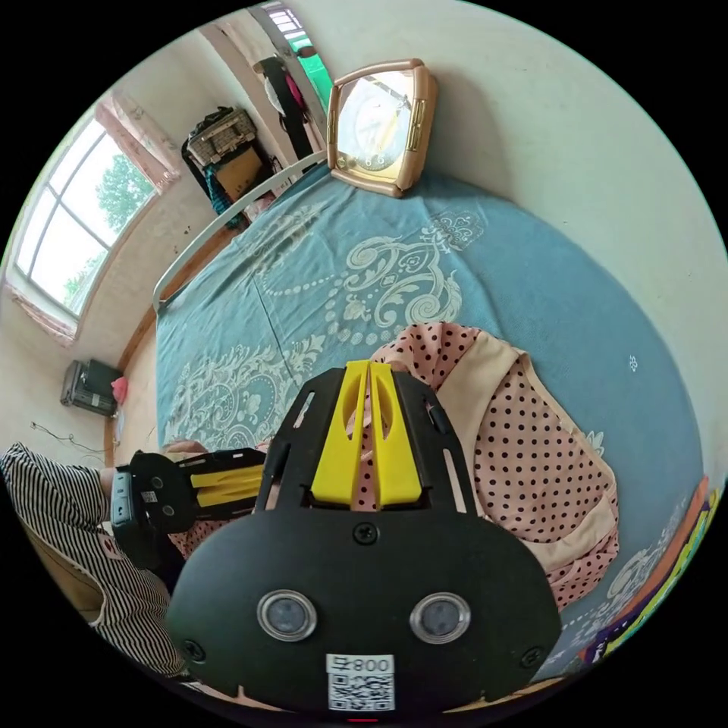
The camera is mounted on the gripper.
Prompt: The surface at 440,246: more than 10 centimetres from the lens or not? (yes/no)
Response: Yes.

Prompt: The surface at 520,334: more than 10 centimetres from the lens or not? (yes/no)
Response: Yes.

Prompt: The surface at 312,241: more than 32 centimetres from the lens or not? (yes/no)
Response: Yes.

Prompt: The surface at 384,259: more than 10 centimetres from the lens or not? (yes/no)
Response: Yes.

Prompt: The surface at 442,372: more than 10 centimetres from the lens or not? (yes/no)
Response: Yes.

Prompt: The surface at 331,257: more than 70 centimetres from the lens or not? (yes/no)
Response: No.

